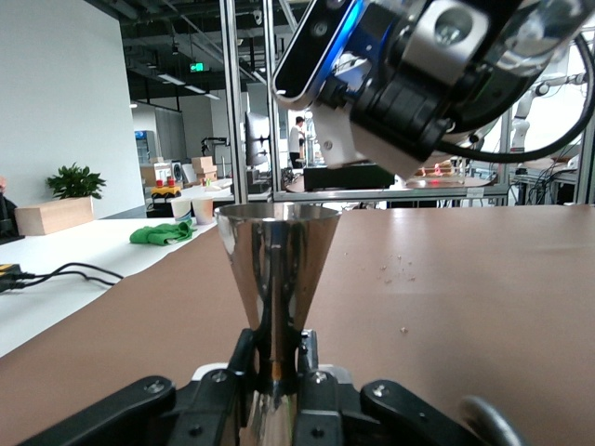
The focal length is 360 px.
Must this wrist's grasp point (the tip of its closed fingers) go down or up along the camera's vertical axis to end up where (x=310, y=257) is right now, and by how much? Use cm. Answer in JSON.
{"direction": "up", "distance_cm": 5.2}

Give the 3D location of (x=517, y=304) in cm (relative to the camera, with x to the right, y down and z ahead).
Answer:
(29.9, 10.7, 49.3)

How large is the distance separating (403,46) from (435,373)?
0.307 meters

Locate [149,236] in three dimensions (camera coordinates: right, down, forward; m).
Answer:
(-0.412, 0.026, 0.979)

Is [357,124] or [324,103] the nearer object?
[357,124]

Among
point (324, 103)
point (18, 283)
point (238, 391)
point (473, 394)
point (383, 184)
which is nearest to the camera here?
point (238, 391)

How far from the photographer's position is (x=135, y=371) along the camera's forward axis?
382 millimetres

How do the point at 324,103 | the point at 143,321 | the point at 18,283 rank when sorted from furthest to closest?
1. the point at 18,283
2. the point at 143,321
3. the point at 324,103

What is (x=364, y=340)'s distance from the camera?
0.421 metres

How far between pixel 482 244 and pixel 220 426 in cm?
81.3

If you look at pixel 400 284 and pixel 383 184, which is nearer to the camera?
pixel 400 284

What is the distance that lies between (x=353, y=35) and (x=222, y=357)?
1.122ft

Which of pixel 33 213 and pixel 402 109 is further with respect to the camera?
pixel 33 213

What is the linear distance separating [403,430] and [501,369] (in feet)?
1.062

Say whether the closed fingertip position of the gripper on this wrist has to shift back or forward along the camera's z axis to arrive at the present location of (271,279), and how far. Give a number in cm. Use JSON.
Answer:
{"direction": "back", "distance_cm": 4.3}

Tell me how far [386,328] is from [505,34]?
35.1 cm

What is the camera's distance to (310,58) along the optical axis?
194 millimetres

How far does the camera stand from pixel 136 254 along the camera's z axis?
88.8 cm

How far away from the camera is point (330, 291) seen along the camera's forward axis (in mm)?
572

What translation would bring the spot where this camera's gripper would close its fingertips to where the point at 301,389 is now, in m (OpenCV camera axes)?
(0.011, -0.011, -0.051)

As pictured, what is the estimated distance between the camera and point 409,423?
9.5 cm

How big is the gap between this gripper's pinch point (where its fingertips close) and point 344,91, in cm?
15.1

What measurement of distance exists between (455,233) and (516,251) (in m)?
0.173

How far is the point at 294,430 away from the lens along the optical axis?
0.284 ft

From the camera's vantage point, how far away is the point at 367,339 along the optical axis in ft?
1.389

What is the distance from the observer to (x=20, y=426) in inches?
12.22

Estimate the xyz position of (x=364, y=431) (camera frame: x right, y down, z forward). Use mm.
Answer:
(19, 61, 107)
